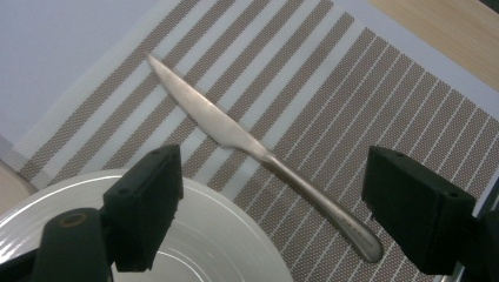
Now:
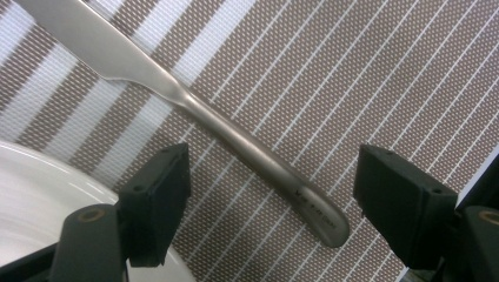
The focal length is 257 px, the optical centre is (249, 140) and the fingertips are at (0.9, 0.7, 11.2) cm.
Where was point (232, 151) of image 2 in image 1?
[298, 191]
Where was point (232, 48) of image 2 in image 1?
[296, 128]
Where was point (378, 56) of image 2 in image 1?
[392, 125]
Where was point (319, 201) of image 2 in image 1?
[359, 227]
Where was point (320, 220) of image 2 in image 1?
[361, 240]
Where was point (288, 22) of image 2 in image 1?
[332, 109]
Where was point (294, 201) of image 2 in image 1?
[341, 226]
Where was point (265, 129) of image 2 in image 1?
[318, 177]
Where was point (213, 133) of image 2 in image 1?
[286, 179]
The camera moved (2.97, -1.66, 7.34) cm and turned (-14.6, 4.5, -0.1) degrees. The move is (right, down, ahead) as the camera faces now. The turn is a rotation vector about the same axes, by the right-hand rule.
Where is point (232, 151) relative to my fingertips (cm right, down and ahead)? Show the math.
Match in image 1: (298, 191)
Lens distortion: small
With the camera's turn undone = (298, 191) rotated by (14.6, -4.5, 0.1) degrees = (277, 125)
Disparity in x = 277 - 232 = 45 px
Pixels from centre = 277 - 249 = 28 px
Depth = (focal length * move right - pixels from centre * move ahead) / disparity = (257 * 2.97 - 28 * 7.34) / 45 = (763.29 - 205.52) / 45 = 557.77 / 45 = 12.4 cm
Right of the camera = (x - centre x) * depth / focal length = (232 - 249) * 12.4 / 257 = -0.8 cm
Down from the camera = (y - centre y) * depth / focal length = (151 - 140) * 12.4 / 257 = 0.5 cm
Offset = (right, down, depth) - fingertips = (-0.8, 0.5, 12.4) - (0.9, 0.7, 11.2) = (-1.7, -0.2, 1.2) cm
Between the fingers? maybe
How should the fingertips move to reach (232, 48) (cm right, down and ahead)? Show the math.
Match in image 1: (296, 128)
Lens distortion: small
With the camera's turn undone = (296, 128) rotated by (14.6, -4.5, 0.1) degrees = (277, 61)
Disparity in x = 277 - 232 = 45 px
Pixels from centre = 277 - 249 = 28 px
Depth = (focal length * move right - pixels from centre * move ahead) / disparity = (257 * 2.97 - 28 * 7.34) / 45 = (763.29 - 205.52) / 45 = 557.77 / 45 = 12.4 cm
Right of the camera = (x - centre x) * depth / focal length = (232 - 249) * 12.4 / 257 = -0.8 cm
Down from the camera = (y - centre y) * depth / focal length = (48 - 140) * 12.4 / 257 = -4.4 cm
Offset = (right, down, depth) - fingertips = (-0.8, -4.4, 12.4) - (0.9, 0.7, 11.2) = (-1.7, -5.1, 1.2) cm
Between the fingers? no
